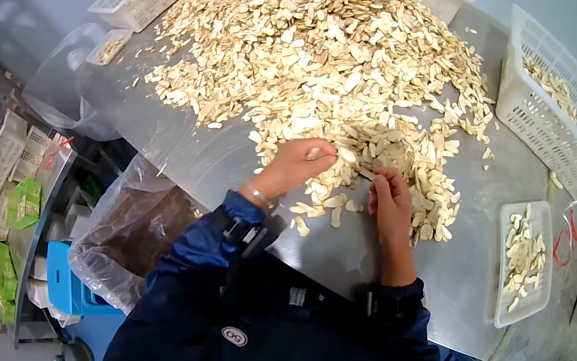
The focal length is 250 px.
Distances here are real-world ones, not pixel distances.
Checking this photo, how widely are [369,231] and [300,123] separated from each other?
0.809ft

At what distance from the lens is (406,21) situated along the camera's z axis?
16.88 inches

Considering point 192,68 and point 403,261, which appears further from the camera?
point 192,68

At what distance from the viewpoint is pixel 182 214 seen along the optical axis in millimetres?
1075

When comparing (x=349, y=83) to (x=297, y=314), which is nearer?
(x=297, y=314)

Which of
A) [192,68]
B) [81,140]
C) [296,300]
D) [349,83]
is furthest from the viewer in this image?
[81,140]

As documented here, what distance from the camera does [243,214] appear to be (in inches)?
14.07

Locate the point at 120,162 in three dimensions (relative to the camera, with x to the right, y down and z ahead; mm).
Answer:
(-1174, -112, 1433)

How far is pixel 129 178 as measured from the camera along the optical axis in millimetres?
629

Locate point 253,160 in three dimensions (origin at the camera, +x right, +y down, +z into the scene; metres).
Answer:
(-0.073, -0.041, 0.505)

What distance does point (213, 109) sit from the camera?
0.544 metres

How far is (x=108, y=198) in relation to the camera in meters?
0.599

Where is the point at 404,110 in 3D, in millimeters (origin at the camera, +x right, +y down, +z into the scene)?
(265, -153, 500)

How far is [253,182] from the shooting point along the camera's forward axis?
36.2 centimetres

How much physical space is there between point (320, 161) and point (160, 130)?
1.444 feet

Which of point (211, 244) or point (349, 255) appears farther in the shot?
point (349, 255)

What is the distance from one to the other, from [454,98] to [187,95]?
695 mm

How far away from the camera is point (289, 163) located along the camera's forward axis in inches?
14.54

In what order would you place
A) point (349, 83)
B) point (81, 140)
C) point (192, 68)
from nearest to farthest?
point (349, 83) → point (192, 68) → point (81, 140)

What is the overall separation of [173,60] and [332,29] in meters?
0.515

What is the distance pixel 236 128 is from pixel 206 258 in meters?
0.300

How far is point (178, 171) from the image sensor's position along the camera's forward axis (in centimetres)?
52.3

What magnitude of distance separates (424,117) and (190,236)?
21.12 inches
